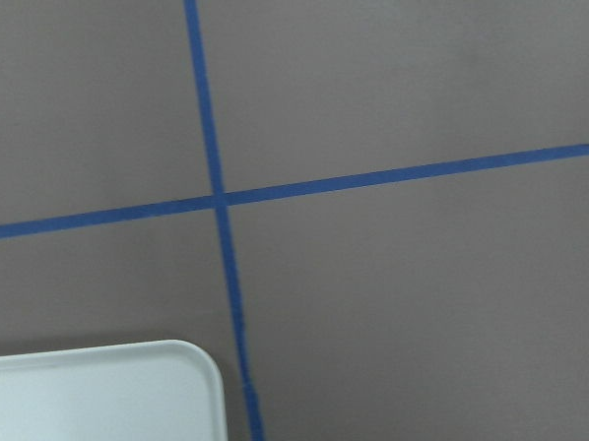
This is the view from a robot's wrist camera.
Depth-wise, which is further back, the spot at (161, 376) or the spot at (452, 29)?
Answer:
the spot at (452, 29)
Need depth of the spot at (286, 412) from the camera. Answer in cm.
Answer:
33.1 cm
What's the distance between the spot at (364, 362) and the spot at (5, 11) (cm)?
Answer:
39.0 cm
